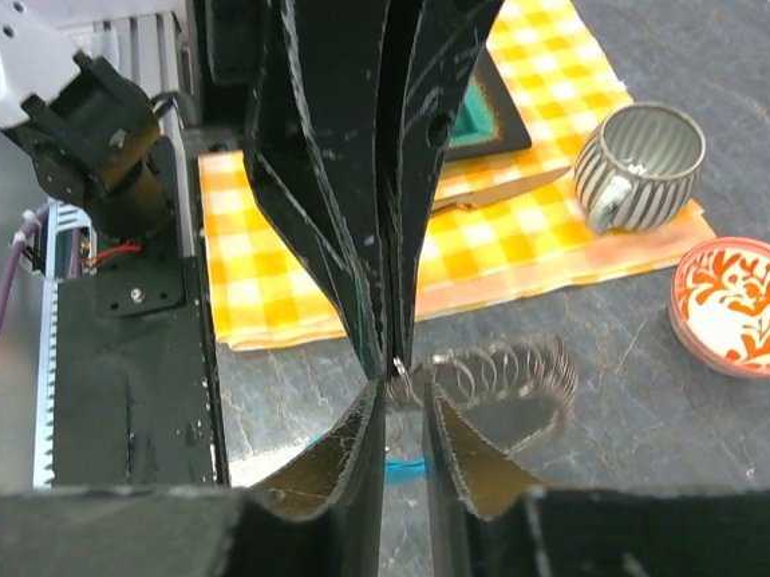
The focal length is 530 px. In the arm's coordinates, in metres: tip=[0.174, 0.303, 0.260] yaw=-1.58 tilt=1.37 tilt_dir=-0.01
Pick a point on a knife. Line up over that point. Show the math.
Knife: pixel (477, 200)
Spot straight below the gripper: (400, 522)
Gap right in the picture ≈ 0.069 m
Gap up in the picture ≈ 0.280 m
Picture right, in the arm's axes = (cos(yaw), sin(yaw)) = (cos(-1.58), sin(-1.58)) = (-0.009, -1.000)
Picture up, in the arm's axes = (-sin(yaw), cos(yaw)) = (1.000, -0.009)
Move = gap right × picture right + gap up × picture up = 0.069 × (-0.009, -1.000) + 0.280 × (1.000, -0.009) = (0.279, -0.072) m
Target = tip + move = (0.174, 0.303) + (0.279, -0.072) = (0.453, 0.231) m
Length of the move = √(0.279² + (-0.072)²) = 0.288 m
Lined up before moving (within 0.02 m)? 0.288 ≥ 0.02, so no
